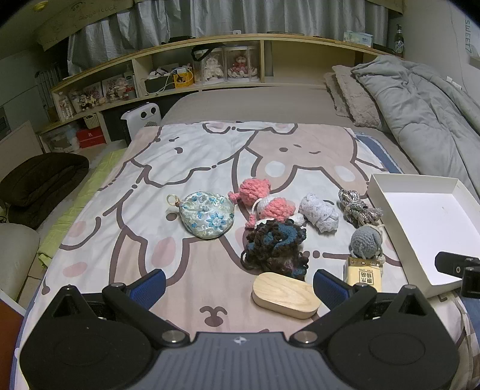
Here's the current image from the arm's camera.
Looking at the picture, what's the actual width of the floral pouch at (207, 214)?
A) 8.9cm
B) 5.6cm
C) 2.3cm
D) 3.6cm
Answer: A)
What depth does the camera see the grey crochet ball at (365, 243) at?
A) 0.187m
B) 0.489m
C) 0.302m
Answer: C)
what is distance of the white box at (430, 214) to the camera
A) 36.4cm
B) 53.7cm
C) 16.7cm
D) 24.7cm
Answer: A)
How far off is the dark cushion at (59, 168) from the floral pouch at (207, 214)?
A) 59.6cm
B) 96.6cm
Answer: B)
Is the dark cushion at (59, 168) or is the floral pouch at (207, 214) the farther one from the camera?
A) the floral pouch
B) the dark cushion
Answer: B)
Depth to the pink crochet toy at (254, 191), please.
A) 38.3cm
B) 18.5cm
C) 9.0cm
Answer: A)
